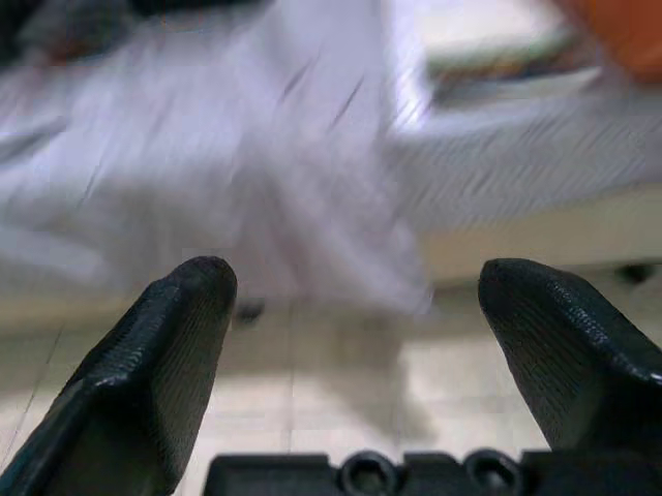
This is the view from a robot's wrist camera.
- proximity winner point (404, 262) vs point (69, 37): Point (404, 262).
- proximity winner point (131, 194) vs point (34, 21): Point (131, 194).
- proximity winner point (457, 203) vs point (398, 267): Point (398, 267).
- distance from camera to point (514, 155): 0.554 m.
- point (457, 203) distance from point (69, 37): 0.819 m.
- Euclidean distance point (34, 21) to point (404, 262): 0.871 m.
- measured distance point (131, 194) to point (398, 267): 0.370 m.
